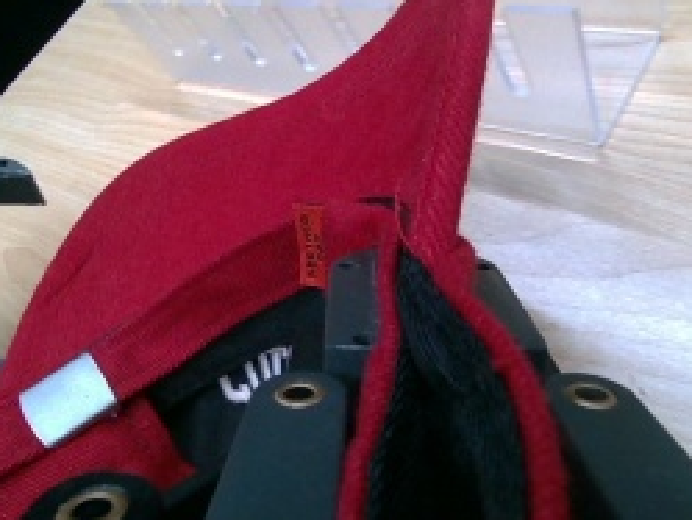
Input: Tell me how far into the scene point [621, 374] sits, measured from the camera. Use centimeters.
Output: 19.0 centimeters
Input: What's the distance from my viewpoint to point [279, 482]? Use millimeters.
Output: 61 millimeters
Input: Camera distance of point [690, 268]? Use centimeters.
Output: 19.7 centimeters
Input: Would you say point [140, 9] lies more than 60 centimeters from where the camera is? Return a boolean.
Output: false
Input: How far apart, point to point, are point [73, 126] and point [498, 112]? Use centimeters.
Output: 33.3 centimeters
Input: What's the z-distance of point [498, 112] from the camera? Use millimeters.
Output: 252 millimeters
